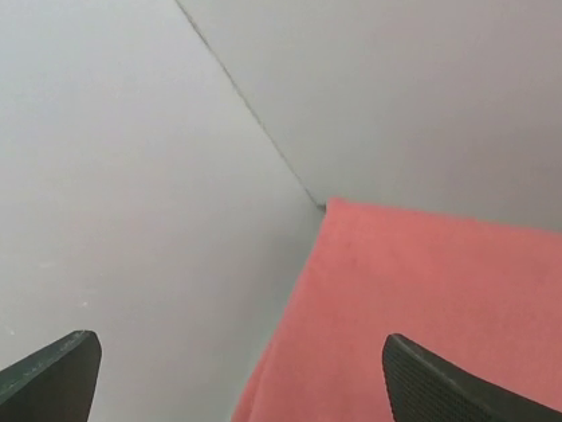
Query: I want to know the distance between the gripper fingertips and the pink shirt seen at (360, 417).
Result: 128 millimeters.
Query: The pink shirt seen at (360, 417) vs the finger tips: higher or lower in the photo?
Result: Lower.
